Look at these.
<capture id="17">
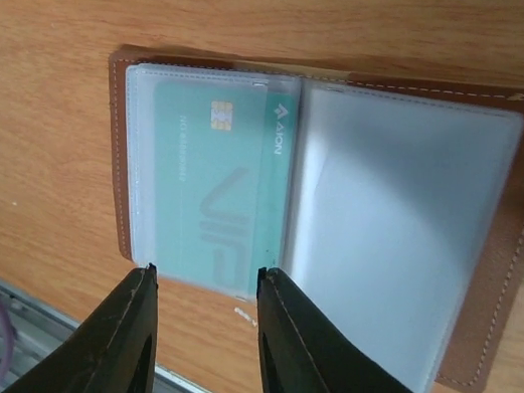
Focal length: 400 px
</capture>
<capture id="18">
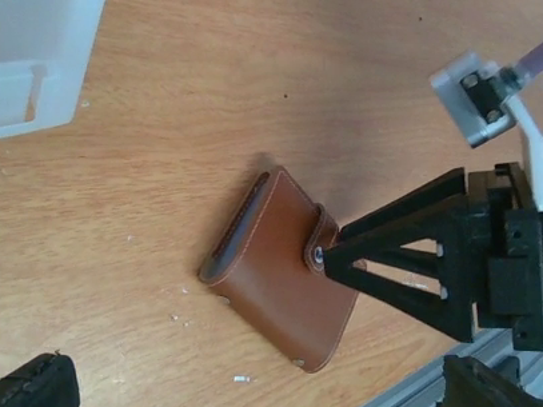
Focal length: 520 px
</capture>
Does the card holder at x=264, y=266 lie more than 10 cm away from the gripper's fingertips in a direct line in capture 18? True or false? true
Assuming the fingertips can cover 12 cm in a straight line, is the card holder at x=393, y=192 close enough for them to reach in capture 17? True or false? true
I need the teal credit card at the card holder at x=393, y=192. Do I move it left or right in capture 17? right
